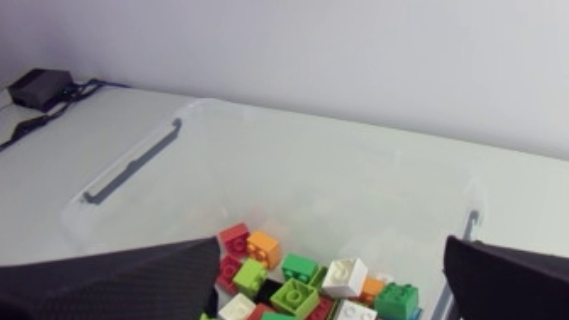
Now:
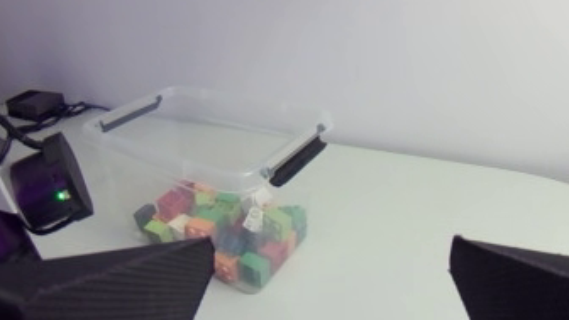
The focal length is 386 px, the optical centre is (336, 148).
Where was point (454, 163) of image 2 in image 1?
out of view
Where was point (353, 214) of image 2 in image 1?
hidden
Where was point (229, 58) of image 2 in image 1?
[275, 21]
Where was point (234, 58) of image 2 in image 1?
[282, 20]
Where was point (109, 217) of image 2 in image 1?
hidden
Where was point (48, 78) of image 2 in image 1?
[53, 53]
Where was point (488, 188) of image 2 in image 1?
out of view
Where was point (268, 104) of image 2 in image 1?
[367, 147]
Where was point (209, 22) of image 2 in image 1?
out of view
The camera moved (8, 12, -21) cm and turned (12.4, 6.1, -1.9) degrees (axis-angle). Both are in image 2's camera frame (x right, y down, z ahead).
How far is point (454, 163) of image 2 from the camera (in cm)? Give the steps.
Match in image 1: out of view, so can't triangulate
Depth by eye ≈ 72.9 cm
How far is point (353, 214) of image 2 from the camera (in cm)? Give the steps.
Match in image 1: hidden, so can't triangulate
Depth by eye ≈ 57.6 cm
